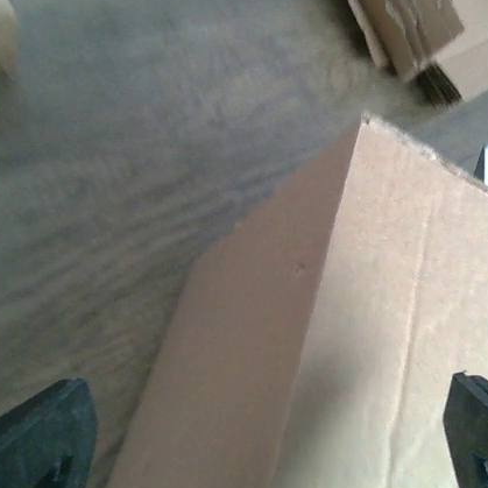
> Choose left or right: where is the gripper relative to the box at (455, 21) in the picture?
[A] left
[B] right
[A] left
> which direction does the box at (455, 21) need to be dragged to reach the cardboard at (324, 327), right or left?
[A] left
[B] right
[A] left
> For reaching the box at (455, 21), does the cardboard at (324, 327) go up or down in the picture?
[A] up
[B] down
[A] up
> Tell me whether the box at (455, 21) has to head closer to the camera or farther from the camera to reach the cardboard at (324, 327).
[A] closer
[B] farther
[A] closer
